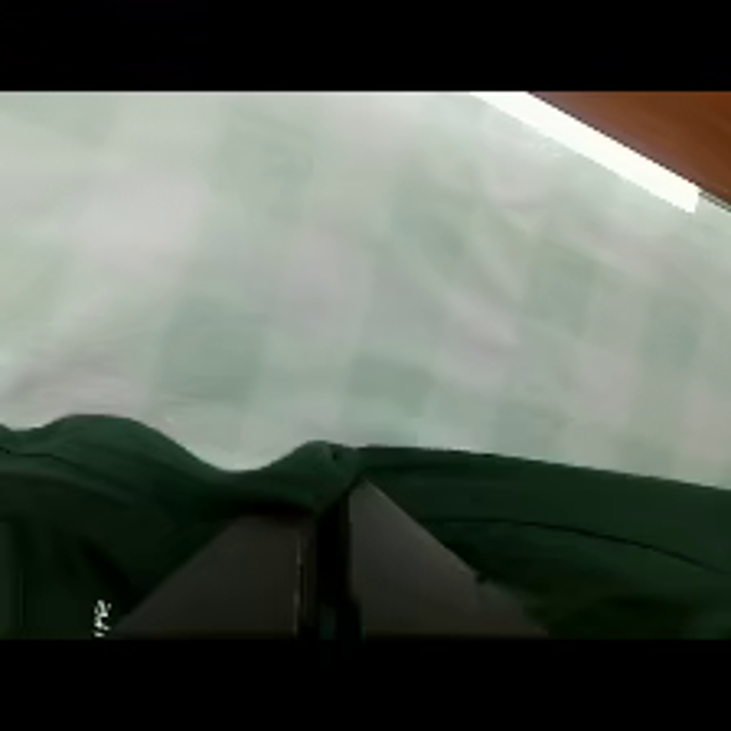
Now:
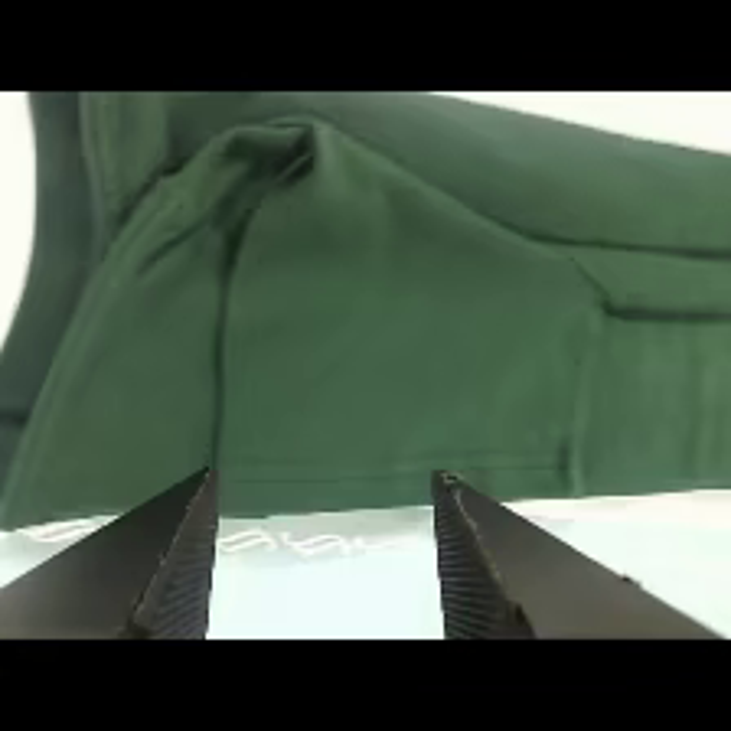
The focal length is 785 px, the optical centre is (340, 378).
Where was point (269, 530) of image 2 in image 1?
out of view
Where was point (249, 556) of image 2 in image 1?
out of view
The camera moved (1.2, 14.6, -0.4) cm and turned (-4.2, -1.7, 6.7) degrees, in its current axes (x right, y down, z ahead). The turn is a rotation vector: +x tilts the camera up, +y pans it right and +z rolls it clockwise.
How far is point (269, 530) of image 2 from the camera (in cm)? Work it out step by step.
Match in image 1: out of view, so can't triangulate
Estimated depth ≈ 32.1 cm
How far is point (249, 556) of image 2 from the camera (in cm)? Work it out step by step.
Match in image 1: out of view, so can't triangulate
Estimated depth ≈ 31.8 cm
